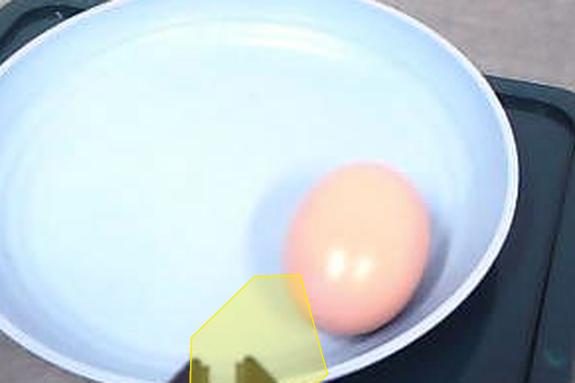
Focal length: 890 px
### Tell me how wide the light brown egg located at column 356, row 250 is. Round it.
4 cm

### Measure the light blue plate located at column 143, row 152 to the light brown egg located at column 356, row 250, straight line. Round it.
11 cm

